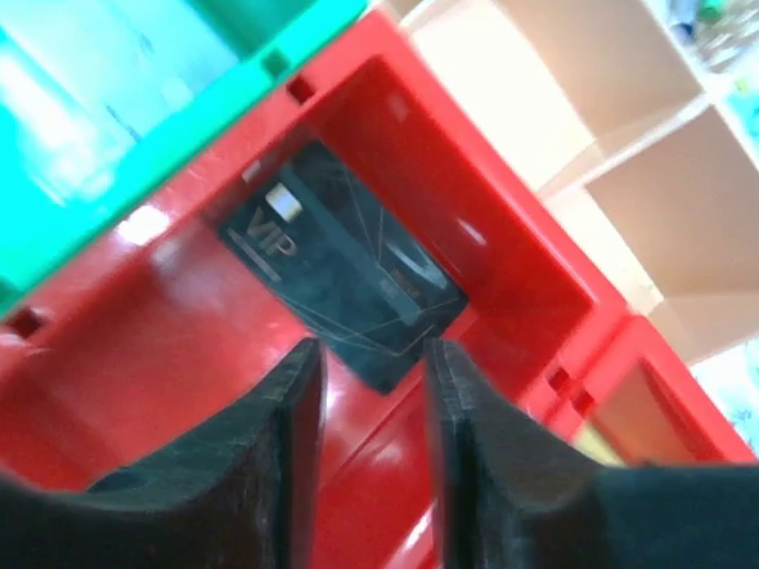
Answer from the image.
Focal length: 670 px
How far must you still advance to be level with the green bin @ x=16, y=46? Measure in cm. 11.8 cm.
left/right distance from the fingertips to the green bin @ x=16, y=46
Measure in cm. Left 12.2 cm.
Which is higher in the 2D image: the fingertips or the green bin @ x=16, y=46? The green bin @ x=16, y=46.
